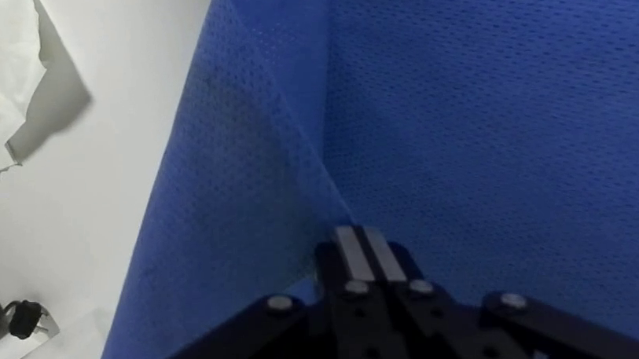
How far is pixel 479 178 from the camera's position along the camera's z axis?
272mm

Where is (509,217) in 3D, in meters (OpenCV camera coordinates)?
(0.091, 0.019, 0.275)

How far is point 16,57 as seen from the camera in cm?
39.7

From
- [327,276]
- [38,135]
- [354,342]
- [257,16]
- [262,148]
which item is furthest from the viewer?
[38,135]

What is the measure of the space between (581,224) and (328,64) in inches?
5.51

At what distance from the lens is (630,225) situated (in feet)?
0.810

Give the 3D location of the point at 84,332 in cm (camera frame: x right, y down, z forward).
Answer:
(-25.8, 16.9, 55.9)

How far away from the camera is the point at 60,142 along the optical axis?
459 mm

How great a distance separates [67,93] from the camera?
419 mm

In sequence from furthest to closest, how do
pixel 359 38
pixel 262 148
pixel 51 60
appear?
1. pixel 51 60
2. pixel 359 38
3. pixel 262 148

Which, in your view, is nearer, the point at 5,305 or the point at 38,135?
the point at 38,135

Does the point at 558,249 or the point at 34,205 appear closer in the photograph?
the point at 558,249

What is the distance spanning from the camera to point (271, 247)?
190 mm

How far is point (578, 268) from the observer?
0.883ft

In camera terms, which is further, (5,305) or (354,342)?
(5,305)

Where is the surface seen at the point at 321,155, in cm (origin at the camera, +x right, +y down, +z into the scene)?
(0.0, -1.4, 31.1)

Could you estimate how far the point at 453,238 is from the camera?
296 mm

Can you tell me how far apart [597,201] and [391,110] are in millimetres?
99

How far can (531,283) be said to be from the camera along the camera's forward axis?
0.284 meters

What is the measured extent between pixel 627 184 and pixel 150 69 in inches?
10.93

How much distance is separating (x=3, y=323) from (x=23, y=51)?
57.2 cm

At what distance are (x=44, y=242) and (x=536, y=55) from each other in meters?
0.544

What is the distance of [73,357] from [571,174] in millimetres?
496
